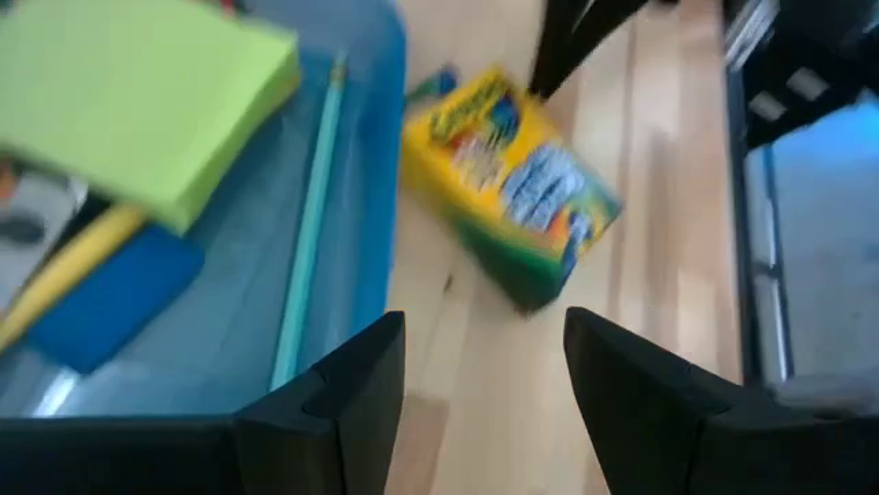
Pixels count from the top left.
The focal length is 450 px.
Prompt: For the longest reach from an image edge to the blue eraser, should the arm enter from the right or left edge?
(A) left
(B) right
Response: B

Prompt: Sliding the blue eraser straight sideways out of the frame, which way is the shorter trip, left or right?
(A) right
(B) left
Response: B

